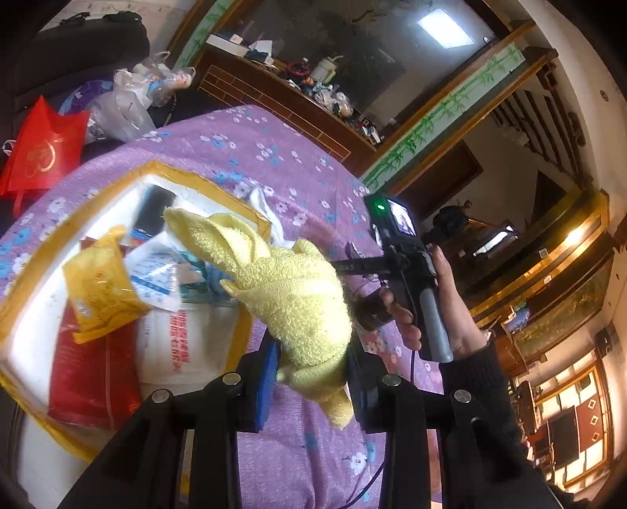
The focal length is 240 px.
Operator: Point (339, 101) is further than point (190, 122) by how much?
A) 1749 mm
B) 1090 mm
C) 680 mm
Robot: C)
Operator: What's the 3D distance point (455, 240) to point (314, 100)?
A) 1958 mm
B) 2899 mm
Robot: B)
Operator: Which object has the greater depth, point (410, 84) or point (455, 240)?
A) point (455, 240)
B) point (410, 84)
Robot: A)
Operator: Which is the closer of the two, point (171, 107) or point (314, 100)?
A) point (171, 107)
B) point (314, 100)
Robot: A)
